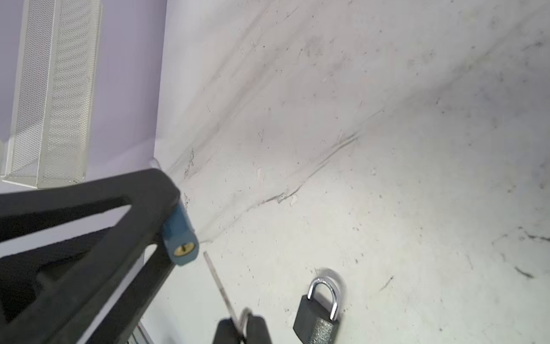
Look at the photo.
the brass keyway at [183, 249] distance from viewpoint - 10.4 centimetres
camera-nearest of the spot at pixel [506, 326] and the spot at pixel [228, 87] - the spot at pixel [506, 326]
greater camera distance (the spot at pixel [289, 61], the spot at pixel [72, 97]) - the spot at pixel [72, 97]
